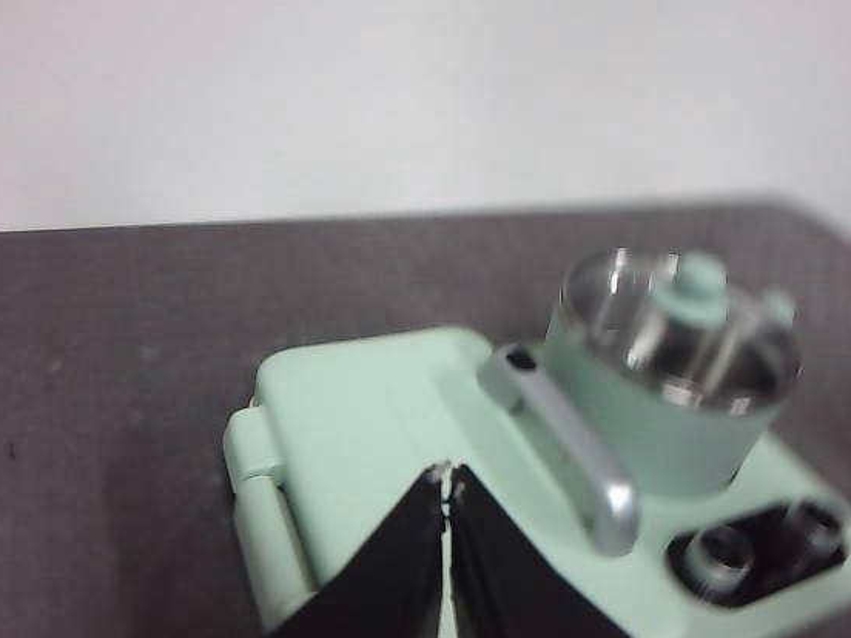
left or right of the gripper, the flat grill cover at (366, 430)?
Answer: left
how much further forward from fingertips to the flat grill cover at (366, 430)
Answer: 25.6 centimetres
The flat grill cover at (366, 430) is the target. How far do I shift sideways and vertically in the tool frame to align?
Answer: 4.8 centimetres left; 13.3 centimetres down
